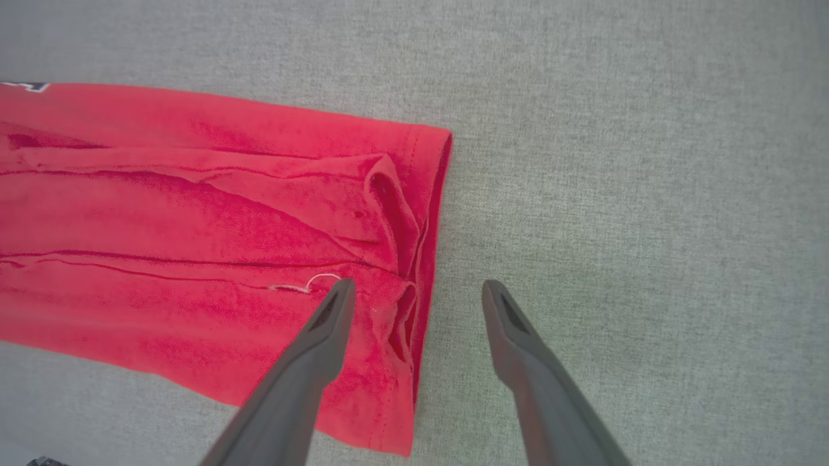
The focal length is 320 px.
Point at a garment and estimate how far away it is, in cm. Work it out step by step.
Pixel: (195, 213)
Edge pixels: (188, 387), (230, 97)
Size in pixels = sqrt((230 - 188)^2 + (387 - 97)^2) = 293 px
True size: about 13.8 cm
Distance = focal length * true size / size in pixels = 320 * 13.8 / 293 = 15.1 cm
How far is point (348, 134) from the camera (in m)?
0.140
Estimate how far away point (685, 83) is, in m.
0.142
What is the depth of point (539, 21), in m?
0.151
